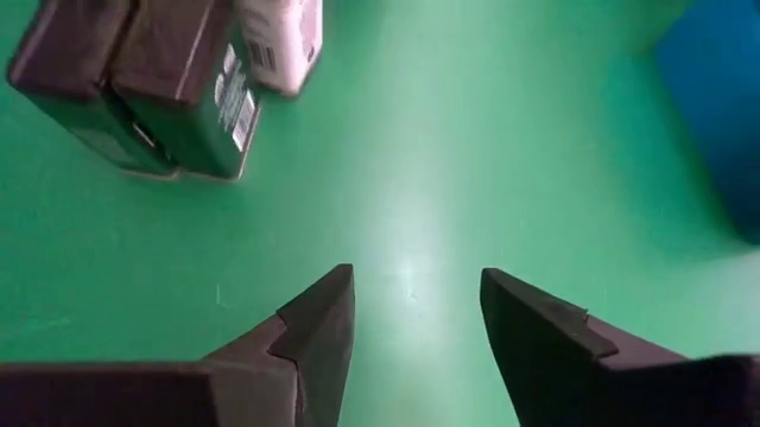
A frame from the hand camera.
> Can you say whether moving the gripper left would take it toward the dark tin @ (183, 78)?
yes
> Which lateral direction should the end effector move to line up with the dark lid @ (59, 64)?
left
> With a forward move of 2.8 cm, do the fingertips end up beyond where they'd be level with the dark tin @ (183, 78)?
no
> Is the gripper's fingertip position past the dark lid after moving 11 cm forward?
yes
